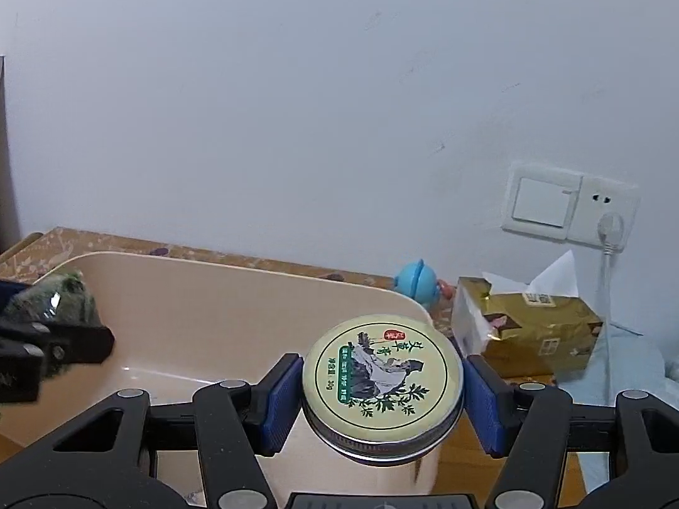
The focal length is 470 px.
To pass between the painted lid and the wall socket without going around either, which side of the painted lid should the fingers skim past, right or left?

right

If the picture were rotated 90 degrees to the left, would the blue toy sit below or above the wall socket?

below

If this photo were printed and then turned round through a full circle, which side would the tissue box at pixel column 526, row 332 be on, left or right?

right

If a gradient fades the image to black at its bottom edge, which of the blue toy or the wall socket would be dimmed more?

the blue toy

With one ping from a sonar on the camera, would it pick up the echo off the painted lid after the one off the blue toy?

no

